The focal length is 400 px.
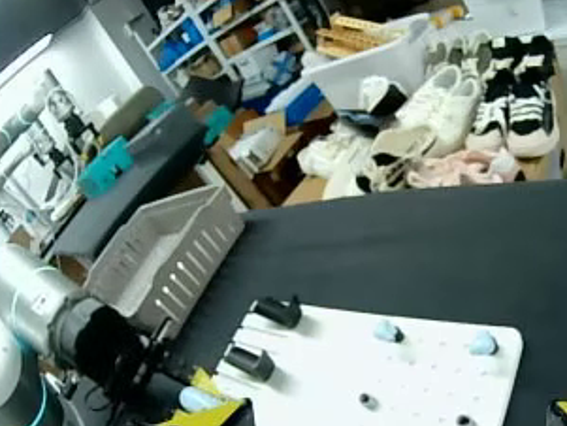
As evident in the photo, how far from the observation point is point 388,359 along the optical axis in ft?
0.955

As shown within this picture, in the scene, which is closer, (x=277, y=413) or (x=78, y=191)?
(x=277, y=413)

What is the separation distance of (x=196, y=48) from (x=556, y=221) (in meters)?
4.428

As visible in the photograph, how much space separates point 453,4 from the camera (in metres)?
3.484

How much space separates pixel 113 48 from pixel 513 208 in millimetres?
5308

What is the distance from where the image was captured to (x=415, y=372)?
267 millimetres

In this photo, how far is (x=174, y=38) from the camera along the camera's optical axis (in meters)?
4.488

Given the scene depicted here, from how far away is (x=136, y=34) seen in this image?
15.480 feet

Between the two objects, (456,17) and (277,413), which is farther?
(456,17)

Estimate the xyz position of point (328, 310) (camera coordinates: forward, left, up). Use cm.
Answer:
(37.6, -4.2, -9.4)

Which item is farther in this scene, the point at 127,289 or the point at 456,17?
the point at 456,17

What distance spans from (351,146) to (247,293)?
683 millimetres

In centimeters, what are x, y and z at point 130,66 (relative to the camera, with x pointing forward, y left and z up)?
(471.5, 209.2, 188.8)

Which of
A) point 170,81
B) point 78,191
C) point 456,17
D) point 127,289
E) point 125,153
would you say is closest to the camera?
point 127,289

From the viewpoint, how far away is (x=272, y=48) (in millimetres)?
3761

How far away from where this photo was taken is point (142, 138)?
5.349 feet

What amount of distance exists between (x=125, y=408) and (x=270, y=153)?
1.751 meters

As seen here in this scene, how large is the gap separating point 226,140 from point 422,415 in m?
2.456

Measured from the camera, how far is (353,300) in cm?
37.4

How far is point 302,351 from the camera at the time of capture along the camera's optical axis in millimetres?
355

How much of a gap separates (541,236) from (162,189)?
1.413 m

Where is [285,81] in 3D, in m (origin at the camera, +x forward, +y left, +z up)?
(3.631, 0.034, 1.227)

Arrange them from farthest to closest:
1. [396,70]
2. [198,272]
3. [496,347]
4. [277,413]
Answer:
[396,70], [198,272], [277,413], [496,347]
